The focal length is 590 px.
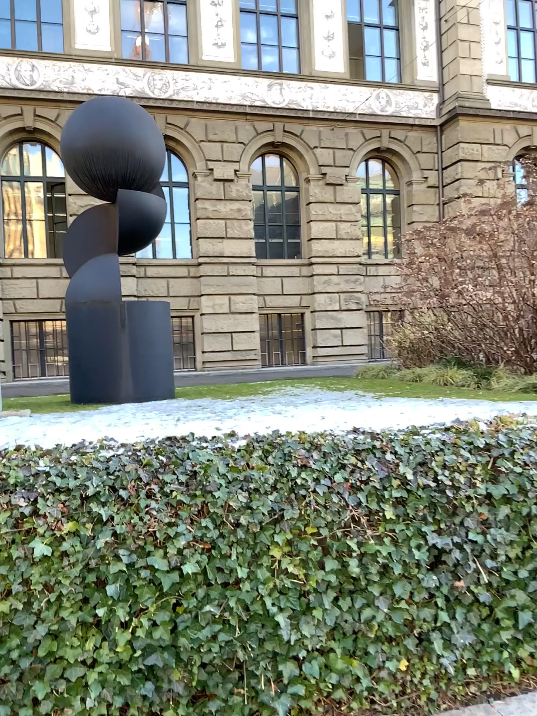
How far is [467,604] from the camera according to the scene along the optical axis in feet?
8.79

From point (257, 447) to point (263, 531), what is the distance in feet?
1.41

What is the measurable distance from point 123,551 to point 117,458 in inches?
19.1

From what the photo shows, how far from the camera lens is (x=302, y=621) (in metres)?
2.48

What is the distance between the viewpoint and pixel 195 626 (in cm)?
234

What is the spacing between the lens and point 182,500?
2.45 m

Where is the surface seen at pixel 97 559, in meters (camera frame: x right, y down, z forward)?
(-0.64, 0.80, 2.26)

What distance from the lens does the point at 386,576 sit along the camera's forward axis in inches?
103

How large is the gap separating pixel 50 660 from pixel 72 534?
0.45 metres

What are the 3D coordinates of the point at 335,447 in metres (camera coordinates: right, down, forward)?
(0.33, 0.47, 2.88)

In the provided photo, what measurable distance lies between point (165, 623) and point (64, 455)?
0.83m

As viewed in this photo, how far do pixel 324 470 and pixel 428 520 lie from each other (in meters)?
0.53

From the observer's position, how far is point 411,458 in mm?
2895

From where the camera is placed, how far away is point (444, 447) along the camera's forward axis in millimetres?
3014

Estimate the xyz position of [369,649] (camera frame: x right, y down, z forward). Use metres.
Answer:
(0.43, 1.27, 2.53)

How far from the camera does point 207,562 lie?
2.38m

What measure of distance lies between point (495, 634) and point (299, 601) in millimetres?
948

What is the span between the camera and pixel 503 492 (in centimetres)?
284
